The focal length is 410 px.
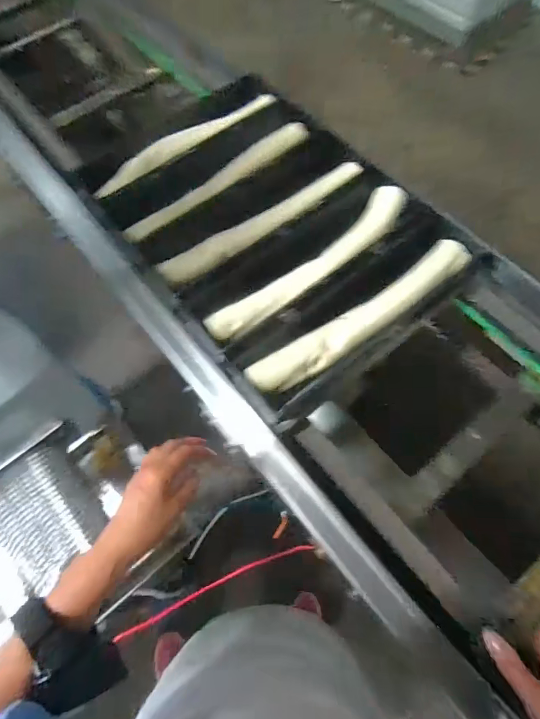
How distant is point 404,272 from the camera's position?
56.0cm

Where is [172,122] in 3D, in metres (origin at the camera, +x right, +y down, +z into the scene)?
(-0.233, -0.566, 0.985)

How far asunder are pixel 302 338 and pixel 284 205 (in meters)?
0.22

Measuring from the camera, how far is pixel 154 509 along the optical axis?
381 mm

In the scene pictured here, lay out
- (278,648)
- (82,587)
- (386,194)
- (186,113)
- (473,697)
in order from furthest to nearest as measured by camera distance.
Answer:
(186,113) > (386,194) > (278,648) > (473,697) > (82,587)

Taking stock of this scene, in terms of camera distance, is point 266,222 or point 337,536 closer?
point 337,536

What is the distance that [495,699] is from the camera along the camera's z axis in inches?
15.27

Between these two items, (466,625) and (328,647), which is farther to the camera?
(328,647)

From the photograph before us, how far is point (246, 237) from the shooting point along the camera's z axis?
0.61 m

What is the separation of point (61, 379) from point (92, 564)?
64.2 cm

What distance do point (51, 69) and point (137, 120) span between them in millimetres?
690

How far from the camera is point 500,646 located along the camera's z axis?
366 mm

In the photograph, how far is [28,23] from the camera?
1.22 meters

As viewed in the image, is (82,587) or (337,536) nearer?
(82,587)

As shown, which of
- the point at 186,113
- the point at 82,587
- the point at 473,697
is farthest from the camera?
the point at 186,113

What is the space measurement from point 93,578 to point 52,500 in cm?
27.3

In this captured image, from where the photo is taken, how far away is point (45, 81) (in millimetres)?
1348

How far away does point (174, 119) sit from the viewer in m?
0.99

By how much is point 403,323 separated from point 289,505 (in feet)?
0.90

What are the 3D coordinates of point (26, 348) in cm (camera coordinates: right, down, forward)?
(-47.5, -2.1, 80.7)

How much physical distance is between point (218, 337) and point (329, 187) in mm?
295

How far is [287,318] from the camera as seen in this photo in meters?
0.56

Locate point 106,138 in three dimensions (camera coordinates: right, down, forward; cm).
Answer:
(-36.3, -49.2, 91.8)
